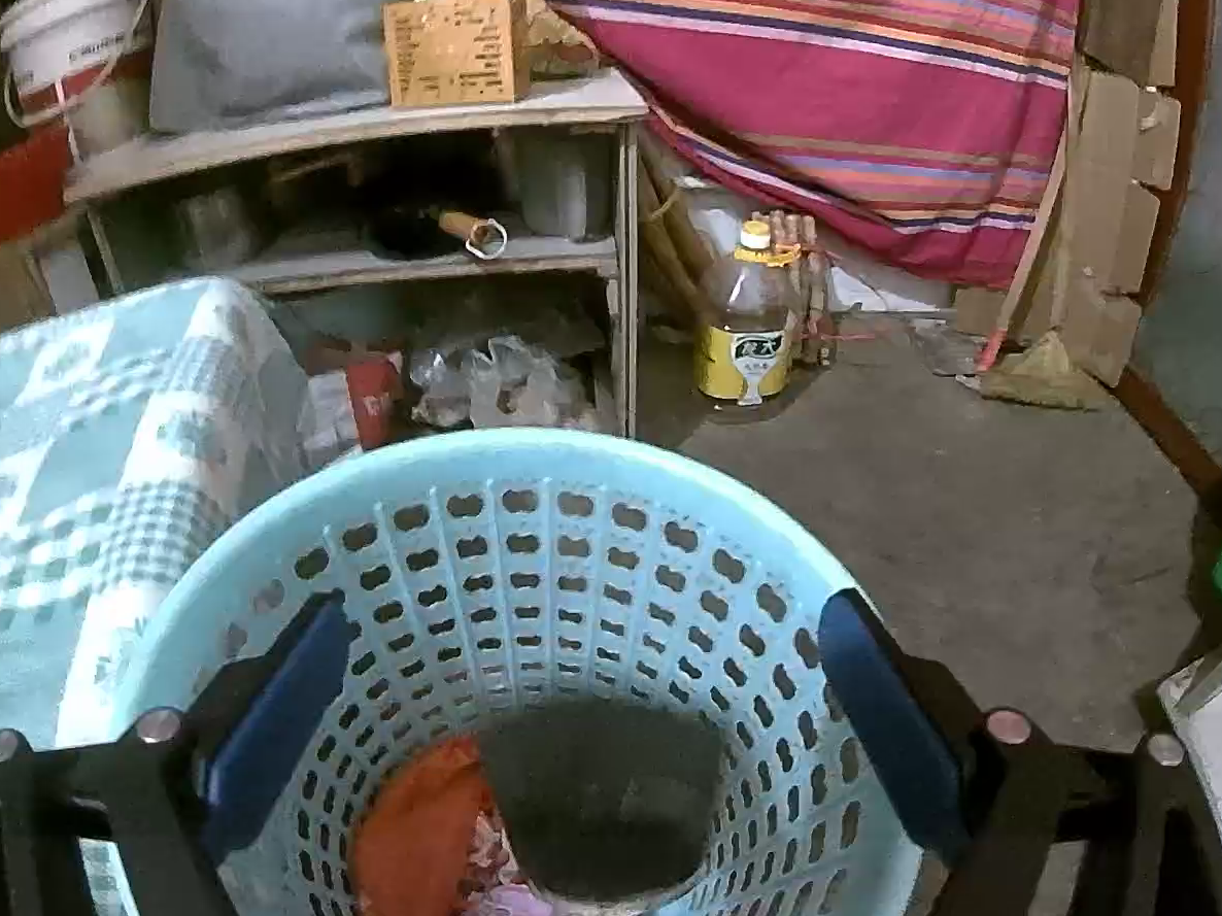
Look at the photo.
The oil bottle near (752, 323), length end to end? -> 308 mm
Compare the depth of the light blue basket and the oil bottle near (752, 323). Which is farther? -> The oil bottle
